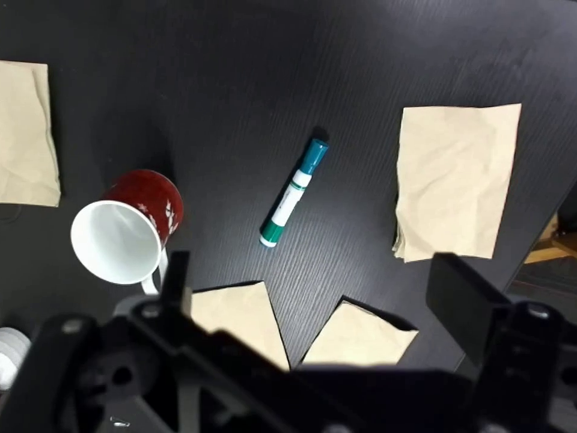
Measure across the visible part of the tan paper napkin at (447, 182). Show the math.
True span ≈ 11.0 cm
Endpoints: (396, 180), (509, 185)
Span in pixels = √((509 − 396)² + (185 − 180)²) = 113 px
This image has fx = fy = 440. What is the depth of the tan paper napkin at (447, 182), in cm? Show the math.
Distance = focal length × true span ÷ span in pixels = 440 × 11.0 ÷ 113 = 42.8 cm
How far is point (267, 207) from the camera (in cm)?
49.7
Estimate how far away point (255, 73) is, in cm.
43.6
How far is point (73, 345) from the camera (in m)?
0.100
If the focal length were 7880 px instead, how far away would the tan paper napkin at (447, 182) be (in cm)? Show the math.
Distance = focal length × true span ÷ span in pixels = 7880 × 11.0 ÷ 113 = 767.1 cm
